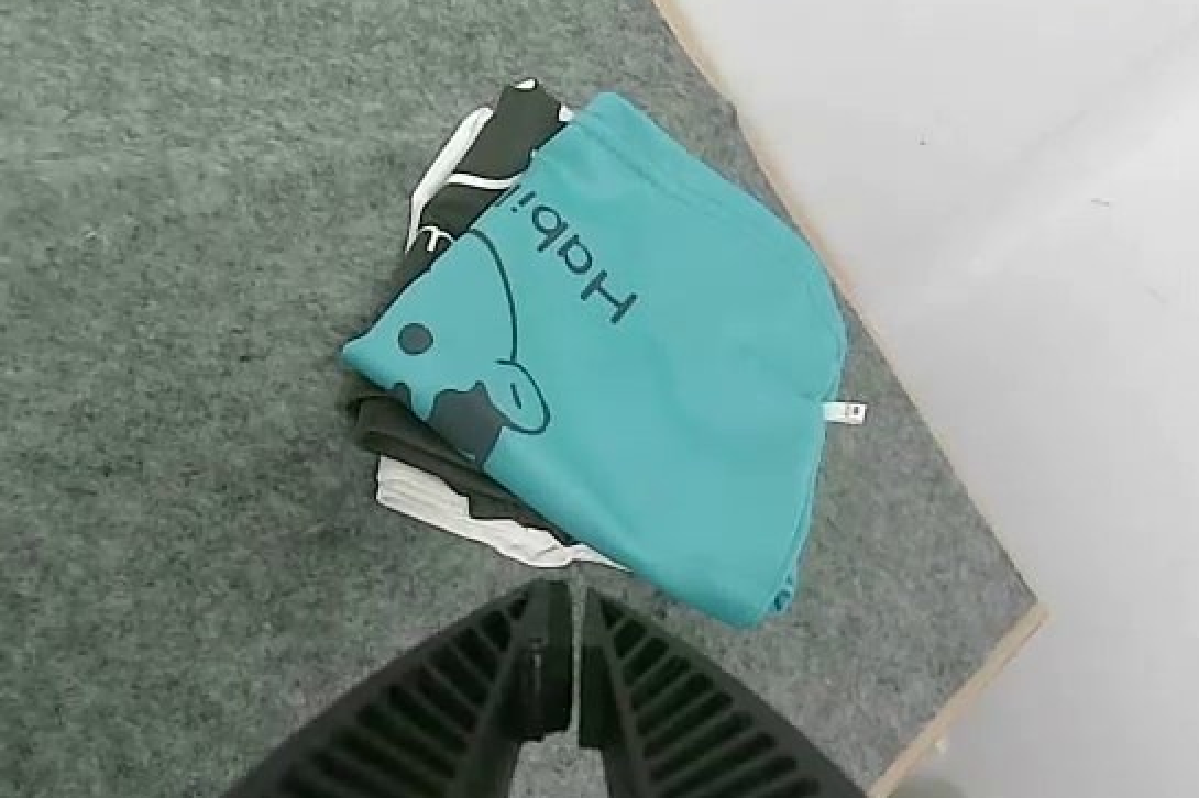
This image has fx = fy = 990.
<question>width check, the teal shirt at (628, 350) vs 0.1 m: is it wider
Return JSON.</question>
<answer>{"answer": true}</answer>
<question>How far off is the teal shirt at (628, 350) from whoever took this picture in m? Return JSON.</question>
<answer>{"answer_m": 0.322}</answer>
